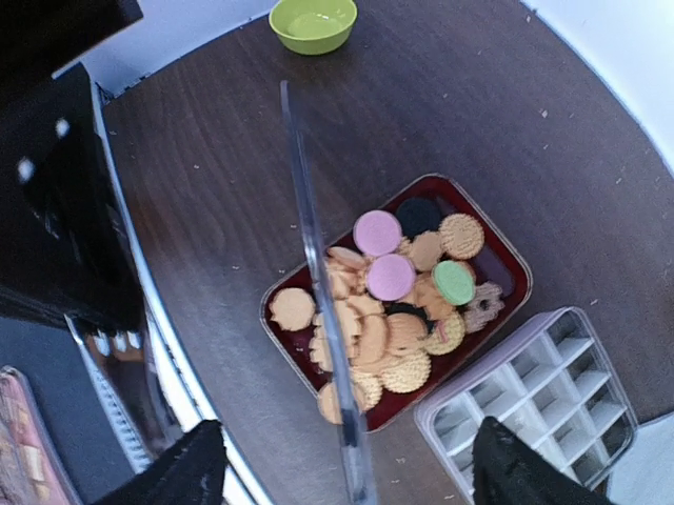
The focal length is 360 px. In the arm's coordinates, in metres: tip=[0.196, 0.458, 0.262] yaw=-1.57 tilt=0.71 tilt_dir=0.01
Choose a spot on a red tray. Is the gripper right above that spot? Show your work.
Red tray: at (497, 263)
Spot straight below the gripper: (349, 382)
Error right in the picture: about 0.156 m
Error up in the picture: about 0.112 m
Picture right, in the arm's axes = (cos(yaw), sin(yaw)) = (cos(-1.57), sin(-1.57)) = (0.001, -1.000)
Picture up, in the arm's axes = (-sin(yaw), cos(yaw)) = (1.000, 0.001)
Move = error right * picture right + error up * picture up = 0.156 * (0.001, -1.000) + 0.112 * (1.000, 0.001) = (0.112, -0.156) m
New position = tip + move = (0.196, 0.458) + (0.112, -0.156) = (0.308, 0.302) m
Length of the move = sqrt(0.112^2 + (-0.156)^2) = 0.192 m
Lined up (within 0.02 m)? 0.192 >= 0.02, so no
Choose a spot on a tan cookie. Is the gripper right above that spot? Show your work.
Tan cookie: at (293, 307)
Spot straight below the gripper: (349, 382)
Error right in the picture: about -0.051 m
Error up in the picture: about 0.071 m
Picture right, in the arm's axes = (cos(yaw), sin(yaw)) = (cos(-1.57), sin(-1.57)) = (0.001, -1.000)
Picture up, in the arm's axes = (-sin(yaw), cos(yaw)) = (1.000, 0.001)
Move = error right * picture right + error up * picture up = -0.051 * (0.001, -1.000) + 0.071 * (1.000, 0.001) = (0.071, 0.051) m
New position = tip + move = (0.196, 0.458) + (0.071, 0.051) = (0.267, 0.509) m
Length of the move = sqrt(0.071^2 + 0.051^2) = 0.087 m
Lined up (within 0.02 m)? 0.087 >= 0.02, so no
